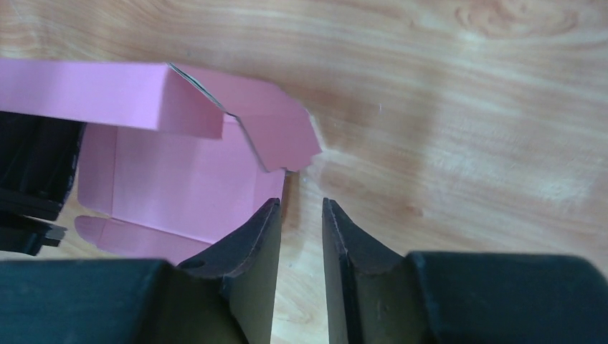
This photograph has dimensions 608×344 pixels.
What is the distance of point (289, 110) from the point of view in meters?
0.157

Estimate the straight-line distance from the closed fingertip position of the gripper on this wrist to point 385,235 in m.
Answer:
0.062

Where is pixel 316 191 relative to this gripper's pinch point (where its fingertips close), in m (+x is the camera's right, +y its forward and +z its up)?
(0.015, 0.033, 0.005)

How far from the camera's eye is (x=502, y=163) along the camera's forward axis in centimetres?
14.7

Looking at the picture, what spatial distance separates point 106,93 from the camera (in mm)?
112

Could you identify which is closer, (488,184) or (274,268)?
(274,268)

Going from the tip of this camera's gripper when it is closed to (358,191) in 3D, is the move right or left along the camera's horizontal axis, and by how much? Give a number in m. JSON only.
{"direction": "right", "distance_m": 0.038}

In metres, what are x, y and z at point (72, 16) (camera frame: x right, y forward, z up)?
(-0.162, 0.217, 0.110)

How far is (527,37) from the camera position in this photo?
13.3cm

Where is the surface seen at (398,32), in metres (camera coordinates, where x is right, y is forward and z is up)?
(0.048, 0.150, 0.068)

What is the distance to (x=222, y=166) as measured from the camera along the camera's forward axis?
0.196 meters

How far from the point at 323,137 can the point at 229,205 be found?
0.250 ft

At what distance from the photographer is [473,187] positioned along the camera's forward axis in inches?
6.04

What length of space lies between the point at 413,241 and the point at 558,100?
0.094 m

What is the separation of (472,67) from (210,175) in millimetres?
159

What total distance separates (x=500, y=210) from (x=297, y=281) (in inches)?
4.90

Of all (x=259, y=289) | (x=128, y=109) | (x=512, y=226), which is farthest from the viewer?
(x=512, y=226)

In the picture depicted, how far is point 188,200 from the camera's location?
0.209 meters

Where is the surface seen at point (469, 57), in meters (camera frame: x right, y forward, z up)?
(0.079, 0.142, 0.053)

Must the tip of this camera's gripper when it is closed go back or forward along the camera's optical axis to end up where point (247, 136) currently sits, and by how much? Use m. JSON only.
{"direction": "back", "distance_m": 0.024}

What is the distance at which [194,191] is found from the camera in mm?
206

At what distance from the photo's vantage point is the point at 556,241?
14.6cm

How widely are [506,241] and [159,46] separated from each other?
23.1 centimetres

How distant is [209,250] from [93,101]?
0.077 metres

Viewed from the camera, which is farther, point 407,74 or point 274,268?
point 407,74

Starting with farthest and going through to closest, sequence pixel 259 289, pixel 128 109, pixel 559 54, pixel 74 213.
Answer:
1. pixel 74 213
2. pixel 559 54
3. pixel 128 109
4. pixel 259 289
